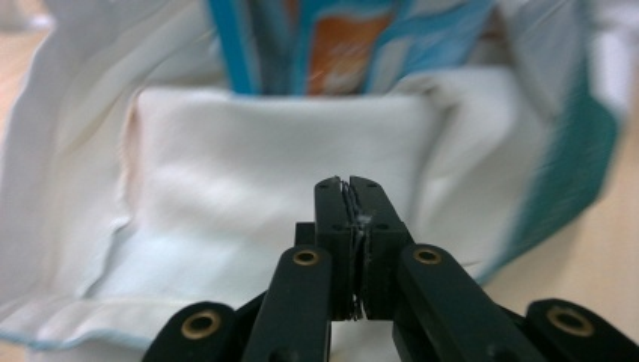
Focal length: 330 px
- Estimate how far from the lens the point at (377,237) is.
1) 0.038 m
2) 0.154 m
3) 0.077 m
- 3
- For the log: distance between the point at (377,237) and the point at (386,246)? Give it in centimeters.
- 0.3 cm.
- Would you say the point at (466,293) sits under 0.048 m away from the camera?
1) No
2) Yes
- 1
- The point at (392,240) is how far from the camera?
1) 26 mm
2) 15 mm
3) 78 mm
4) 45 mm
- 3
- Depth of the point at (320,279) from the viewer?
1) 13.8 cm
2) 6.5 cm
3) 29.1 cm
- 2
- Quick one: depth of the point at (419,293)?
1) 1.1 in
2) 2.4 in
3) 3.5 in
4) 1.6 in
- 2
